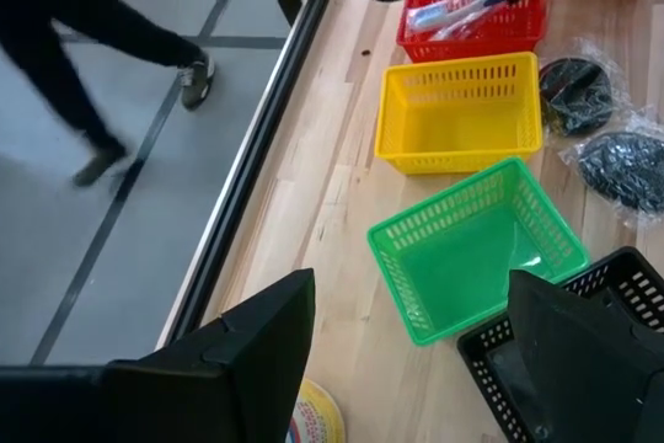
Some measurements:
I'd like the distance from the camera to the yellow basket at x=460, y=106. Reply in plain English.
In this image, the depth of the yellow basket at x=460, y=106 is roughly 44.4 cm.
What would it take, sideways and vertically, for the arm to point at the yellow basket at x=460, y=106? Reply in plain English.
Depth aside, aligning with the yellow basket at x=460, y=106 needs a move of 8.2 cm to the right and 2.9 cm up.
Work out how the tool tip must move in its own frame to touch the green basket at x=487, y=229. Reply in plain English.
The TCP reaches the green basket at x=487, y=229 after a tool-frame translation of 9.6 cm to the right, 8.0 cm down and 26.6 cm forward.
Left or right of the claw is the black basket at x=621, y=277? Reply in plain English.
To reach the black basket at x=621, y=277, the hand has to go right.
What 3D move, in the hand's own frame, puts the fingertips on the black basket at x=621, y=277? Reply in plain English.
Using the gripper's own axes, the move from the fingertips to the black basket at x=621, y=277 is 18.7 cm to the right, 9.2 cm down and 19.0 cm forward.
